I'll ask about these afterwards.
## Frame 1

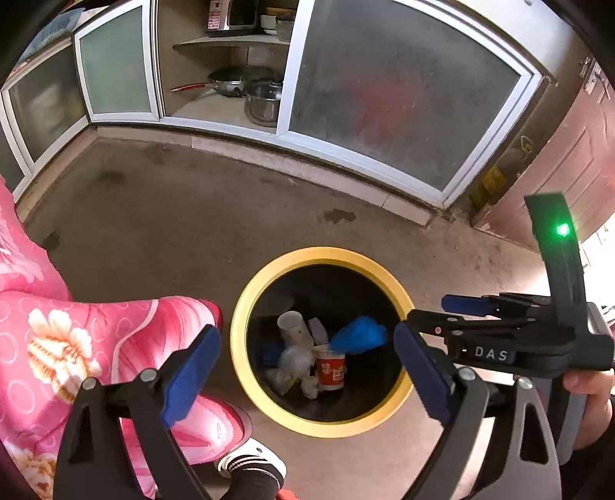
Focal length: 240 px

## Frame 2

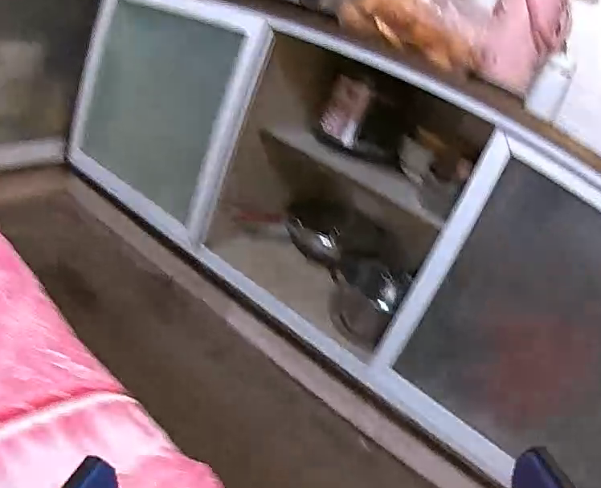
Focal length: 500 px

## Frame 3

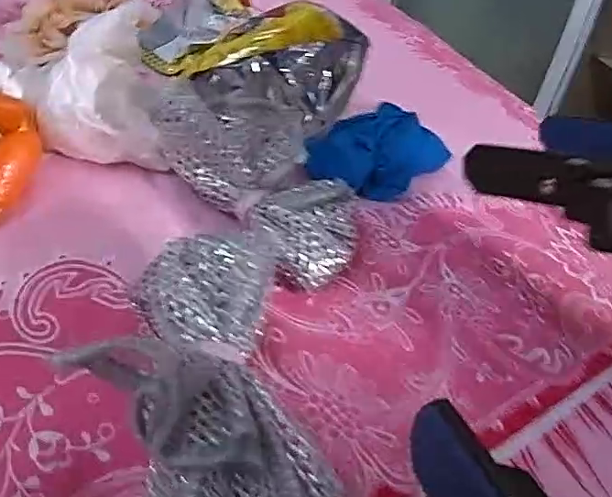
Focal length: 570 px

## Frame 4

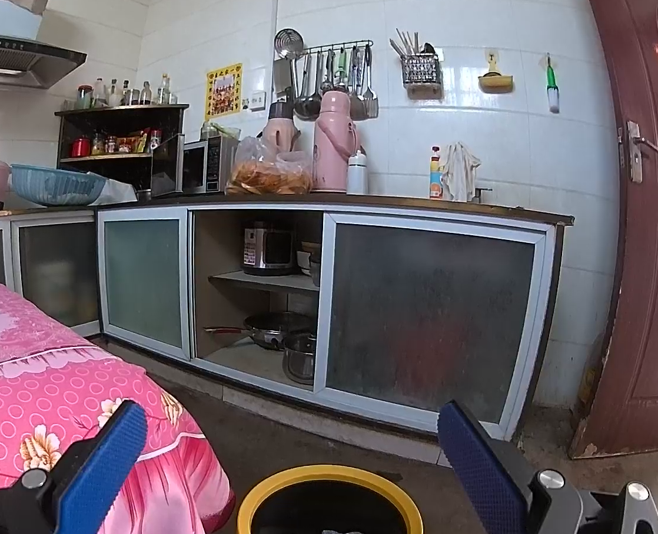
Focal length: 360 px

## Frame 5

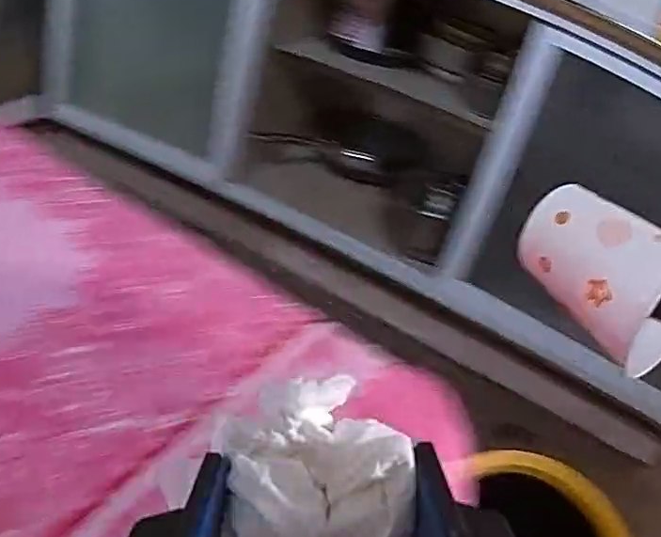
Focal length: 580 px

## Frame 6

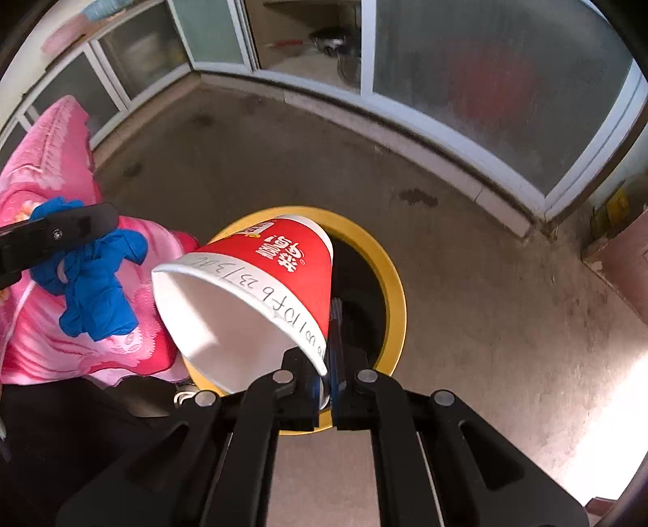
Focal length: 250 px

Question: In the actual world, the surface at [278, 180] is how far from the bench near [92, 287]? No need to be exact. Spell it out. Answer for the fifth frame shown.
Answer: One hundred six centimetres.

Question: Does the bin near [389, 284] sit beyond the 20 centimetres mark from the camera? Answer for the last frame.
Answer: Yes.

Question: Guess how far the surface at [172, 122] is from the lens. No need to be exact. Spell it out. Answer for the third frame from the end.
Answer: One hundred ninety-one centimetres.

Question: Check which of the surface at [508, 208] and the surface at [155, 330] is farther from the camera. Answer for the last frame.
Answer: The surface at [508, 208].

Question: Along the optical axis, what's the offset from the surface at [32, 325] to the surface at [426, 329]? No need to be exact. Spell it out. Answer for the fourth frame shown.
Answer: Fifty-five centimetres.

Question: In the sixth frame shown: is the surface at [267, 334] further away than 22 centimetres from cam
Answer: No.

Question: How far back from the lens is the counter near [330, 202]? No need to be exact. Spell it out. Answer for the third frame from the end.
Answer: Ninety-eight centimetres.

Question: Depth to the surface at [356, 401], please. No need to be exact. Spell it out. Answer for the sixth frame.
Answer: Eight centimetres.

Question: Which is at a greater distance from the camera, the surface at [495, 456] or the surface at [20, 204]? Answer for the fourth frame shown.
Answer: The surface at [20, 204].

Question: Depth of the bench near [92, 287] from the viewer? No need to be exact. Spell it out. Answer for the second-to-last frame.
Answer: Thirty-two centimetres.

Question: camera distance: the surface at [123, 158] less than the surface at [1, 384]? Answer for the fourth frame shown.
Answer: No.

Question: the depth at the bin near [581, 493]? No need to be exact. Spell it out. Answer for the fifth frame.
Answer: Sixty-four centimetres.

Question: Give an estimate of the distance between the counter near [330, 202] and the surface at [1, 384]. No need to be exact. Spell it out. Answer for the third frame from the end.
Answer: Eighty-seven centimetres.

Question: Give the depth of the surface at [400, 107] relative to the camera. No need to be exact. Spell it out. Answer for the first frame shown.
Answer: Fifty centimetres.

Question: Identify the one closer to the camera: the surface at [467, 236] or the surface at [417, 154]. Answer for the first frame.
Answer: The surface at [417, 154].

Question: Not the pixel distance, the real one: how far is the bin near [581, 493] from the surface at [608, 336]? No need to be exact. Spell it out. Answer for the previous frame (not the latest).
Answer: Fifty-one centimetres.

